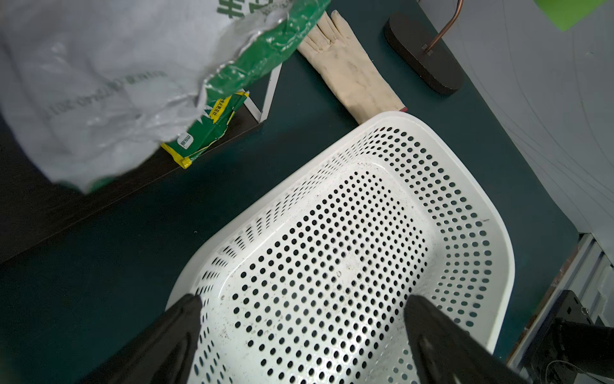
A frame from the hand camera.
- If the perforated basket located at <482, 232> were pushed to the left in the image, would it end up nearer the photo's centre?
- yes
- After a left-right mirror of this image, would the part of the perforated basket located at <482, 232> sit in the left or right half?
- left
